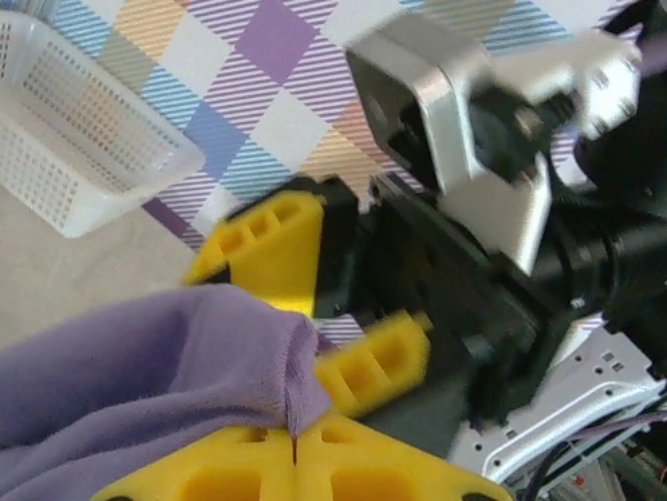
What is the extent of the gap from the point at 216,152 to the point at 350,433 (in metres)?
0.734

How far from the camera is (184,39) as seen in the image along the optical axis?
2.389 feet

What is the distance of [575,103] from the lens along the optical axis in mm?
149

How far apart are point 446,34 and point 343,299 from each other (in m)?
0.117

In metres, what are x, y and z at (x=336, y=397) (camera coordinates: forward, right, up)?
(0.137, 0.001, -0.038)

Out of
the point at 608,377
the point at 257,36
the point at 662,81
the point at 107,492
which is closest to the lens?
the point at 107,492

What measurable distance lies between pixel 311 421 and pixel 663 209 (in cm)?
16.8

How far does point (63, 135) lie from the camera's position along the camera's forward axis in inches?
29.01

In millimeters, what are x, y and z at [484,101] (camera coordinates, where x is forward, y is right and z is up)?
(135, 38, 38)

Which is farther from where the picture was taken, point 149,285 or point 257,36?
point 257,36

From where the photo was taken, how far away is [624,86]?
0.526ft

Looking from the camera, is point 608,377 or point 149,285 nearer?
point 608,377

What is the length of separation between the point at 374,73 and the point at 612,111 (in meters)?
0.074

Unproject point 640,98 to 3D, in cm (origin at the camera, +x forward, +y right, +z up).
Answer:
(18.1, 10.1, 5.0)

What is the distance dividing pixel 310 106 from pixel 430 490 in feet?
2.283

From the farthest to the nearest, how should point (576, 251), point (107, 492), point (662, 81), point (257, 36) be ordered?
1. point (257, 36)
2. point (576, 251)
3. point (662, 81)
4. point (107, 492)

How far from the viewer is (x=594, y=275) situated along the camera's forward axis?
7.93 inches

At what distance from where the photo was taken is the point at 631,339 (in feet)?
1.528

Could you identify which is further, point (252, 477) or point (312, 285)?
point (312, 285)

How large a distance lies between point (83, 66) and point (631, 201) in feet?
2.502

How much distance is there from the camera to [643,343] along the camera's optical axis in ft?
1.499

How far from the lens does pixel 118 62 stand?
0.758 metres

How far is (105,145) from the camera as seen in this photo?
75.8 centimetres
